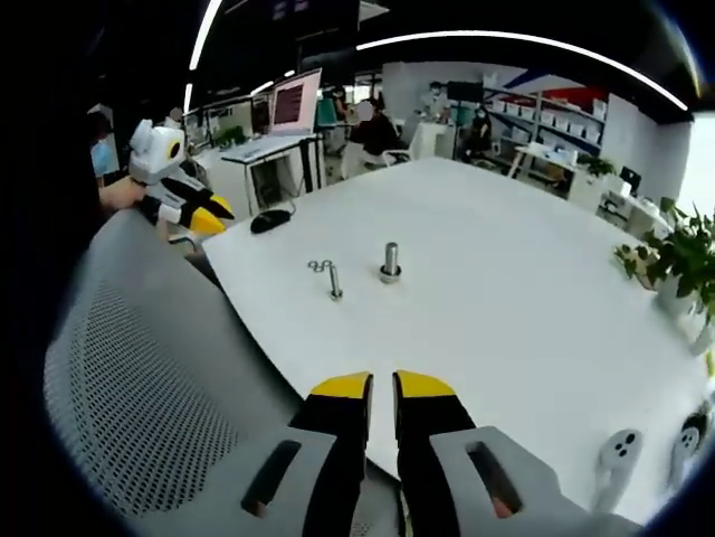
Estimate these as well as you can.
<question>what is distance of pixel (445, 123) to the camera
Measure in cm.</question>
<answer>Roughly 383.4 cm from the viewpoint.</answer>
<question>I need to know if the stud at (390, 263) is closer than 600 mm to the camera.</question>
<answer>yep</answer>
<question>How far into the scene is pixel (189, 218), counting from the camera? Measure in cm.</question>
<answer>The depth is 22.1 cm.</answer>
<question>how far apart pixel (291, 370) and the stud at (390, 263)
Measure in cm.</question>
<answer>~21.8 cm</answer>
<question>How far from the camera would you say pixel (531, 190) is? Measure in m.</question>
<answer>Approximately 0.851 m.</answer>
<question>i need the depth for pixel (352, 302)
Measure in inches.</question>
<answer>About 14.1 in.</answer>
